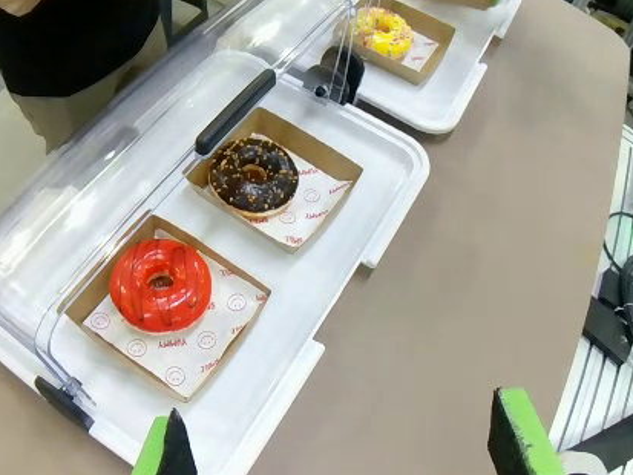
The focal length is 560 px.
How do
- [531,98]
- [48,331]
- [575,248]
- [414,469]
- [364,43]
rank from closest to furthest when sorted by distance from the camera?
[48,331]
[414,469]
[575,248]
[364,43]
[531,98]

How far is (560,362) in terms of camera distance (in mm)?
555

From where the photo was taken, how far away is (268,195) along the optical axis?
0.558 m

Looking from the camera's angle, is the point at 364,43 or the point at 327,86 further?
the point at 364,43

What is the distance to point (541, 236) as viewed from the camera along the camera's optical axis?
2.084ft

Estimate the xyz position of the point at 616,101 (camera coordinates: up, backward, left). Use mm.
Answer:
(227, -815, -502)

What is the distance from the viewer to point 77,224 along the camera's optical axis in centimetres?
34.8

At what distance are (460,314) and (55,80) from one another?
67.9 cm

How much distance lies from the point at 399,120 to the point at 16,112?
1.498 meters

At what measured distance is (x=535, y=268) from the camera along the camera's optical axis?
23.97 inches

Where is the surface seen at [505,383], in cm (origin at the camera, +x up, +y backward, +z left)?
(-14.7, -53.0, -19.3)

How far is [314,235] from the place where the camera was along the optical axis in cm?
55.5

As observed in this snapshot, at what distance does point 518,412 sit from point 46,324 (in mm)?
289

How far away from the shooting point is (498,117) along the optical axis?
2.384 feet

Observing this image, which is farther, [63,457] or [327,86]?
[327,86]

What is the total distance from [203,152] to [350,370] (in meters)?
0.256

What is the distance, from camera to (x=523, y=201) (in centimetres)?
65.8

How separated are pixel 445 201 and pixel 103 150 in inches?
15.50

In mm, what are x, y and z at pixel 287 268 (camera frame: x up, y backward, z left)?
(-31, -541, 28)

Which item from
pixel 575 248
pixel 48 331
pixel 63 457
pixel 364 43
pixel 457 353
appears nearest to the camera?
pixel 48 331

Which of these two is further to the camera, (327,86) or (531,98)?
(531,98)

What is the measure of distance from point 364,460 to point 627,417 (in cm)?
46.2

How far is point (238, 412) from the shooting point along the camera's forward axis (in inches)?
18.23
